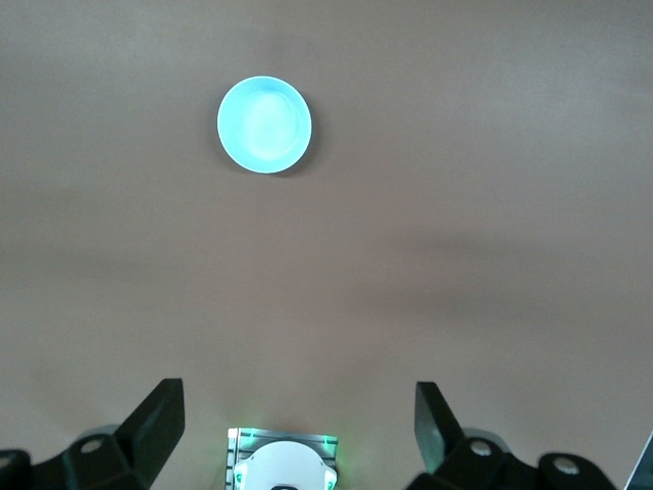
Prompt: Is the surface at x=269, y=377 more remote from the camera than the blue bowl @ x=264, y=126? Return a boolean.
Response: True

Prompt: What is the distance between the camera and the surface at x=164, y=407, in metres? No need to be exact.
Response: About 0.13 metres

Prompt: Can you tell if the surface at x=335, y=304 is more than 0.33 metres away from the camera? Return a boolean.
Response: True

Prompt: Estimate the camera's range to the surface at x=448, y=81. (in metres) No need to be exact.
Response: About 0.53 metres

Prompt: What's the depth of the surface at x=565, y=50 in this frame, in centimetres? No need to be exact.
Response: About 52 centimetres

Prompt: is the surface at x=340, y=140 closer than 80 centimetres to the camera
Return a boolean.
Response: True

